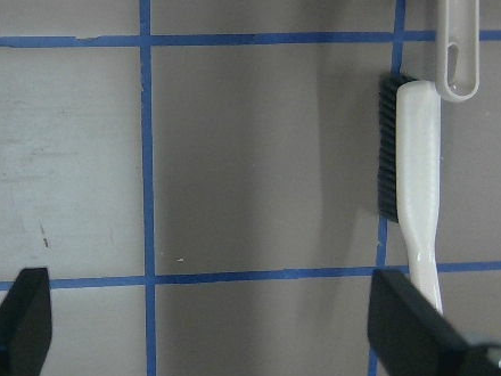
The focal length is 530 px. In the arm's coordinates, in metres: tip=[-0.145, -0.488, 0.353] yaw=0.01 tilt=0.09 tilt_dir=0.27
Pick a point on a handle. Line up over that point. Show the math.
Handle: pixel (459, 32)
Spot straight below the gripper: (161, 126)
Error right in the image ~ 0.241 m
Error up in the image ~ 0.081 m
Image right, in the arm's axes = (cos(yaw), sin(yaw)) = (cos(0.01), sin(0.01)) = (1.000, 0.010)
Image up, in the arm's axes = (-sin(yaw), cos(yaw)) = (-0.010, 1.000)
Move = error right * image right + error up * image up = 0.241 * (1.000, 0.010) + 0.081 * (-0.010, 1.000) = (0.240, 0.083) m
Goal = tip + move = (-0.145, -0.488) + (0.240, 0.083) = (0.095, -0.405) m
Distance to move = sqrt(0.240**2 + 0.083**2) = 0.254 m
Lined up before the move (within 0.02 m)? 0.254 >= 0.02, so no
